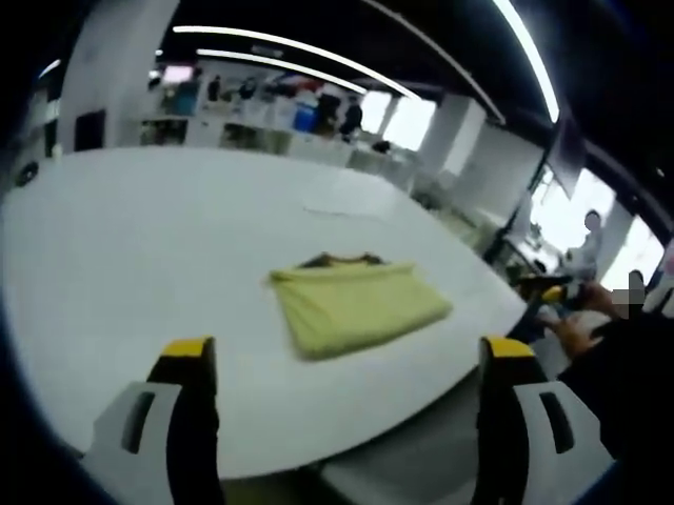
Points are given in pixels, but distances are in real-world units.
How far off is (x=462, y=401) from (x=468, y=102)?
190.57 inches

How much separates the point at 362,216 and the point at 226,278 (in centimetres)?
53.4

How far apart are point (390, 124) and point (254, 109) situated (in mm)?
5579

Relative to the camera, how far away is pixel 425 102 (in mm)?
5142

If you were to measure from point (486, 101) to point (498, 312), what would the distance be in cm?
450.2

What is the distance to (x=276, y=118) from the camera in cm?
213.2

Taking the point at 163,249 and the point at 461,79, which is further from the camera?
the point at 461,79

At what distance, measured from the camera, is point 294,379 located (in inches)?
9.97

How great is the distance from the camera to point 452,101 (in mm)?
3550

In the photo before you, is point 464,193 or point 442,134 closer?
point 442,134

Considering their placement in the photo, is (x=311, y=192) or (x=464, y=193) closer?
(x=311, y=192)

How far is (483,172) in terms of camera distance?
438.1cm

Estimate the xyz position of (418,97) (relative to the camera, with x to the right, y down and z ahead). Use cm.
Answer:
(214.9, -438.2, 528.8)

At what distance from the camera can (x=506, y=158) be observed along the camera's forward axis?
387.2cm

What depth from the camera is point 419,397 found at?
280 millimetres

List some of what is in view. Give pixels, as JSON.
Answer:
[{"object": "desk", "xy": [126, 241]}]

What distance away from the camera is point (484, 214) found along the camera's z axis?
7.292ft

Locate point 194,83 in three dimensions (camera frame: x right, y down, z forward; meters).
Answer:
(-1.470, -1.578, 1.352)
